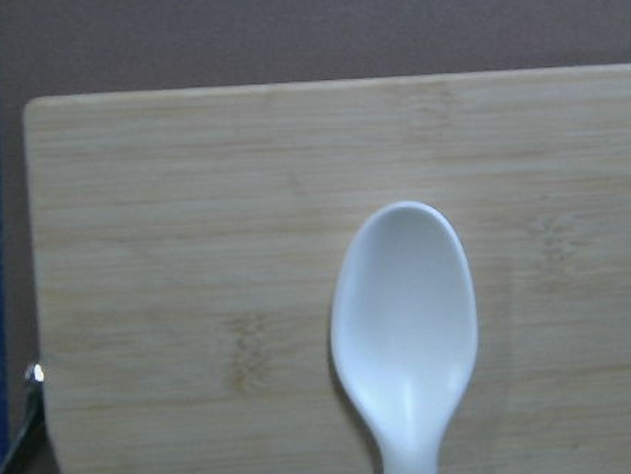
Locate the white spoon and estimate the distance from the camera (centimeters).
x=404, y=332, 14.8 cm
